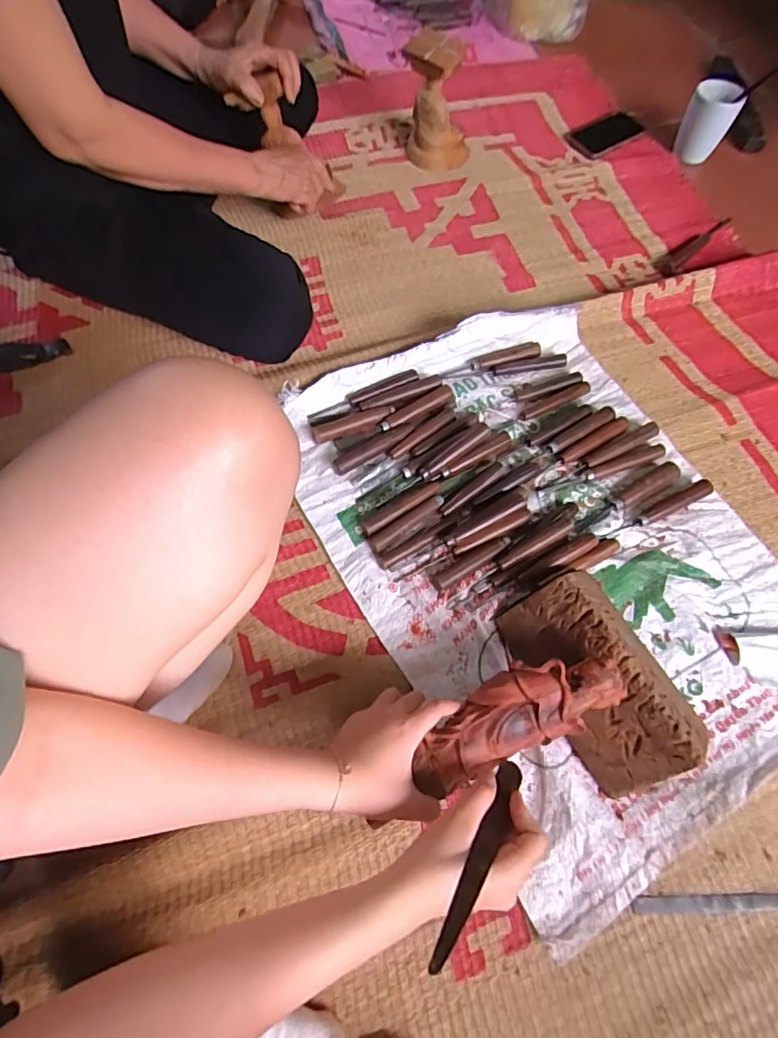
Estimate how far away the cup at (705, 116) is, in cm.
92.6
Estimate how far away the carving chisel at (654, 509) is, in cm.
62.7
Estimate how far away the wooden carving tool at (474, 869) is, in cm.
37.4
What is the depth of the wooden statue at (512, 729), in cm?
46.6
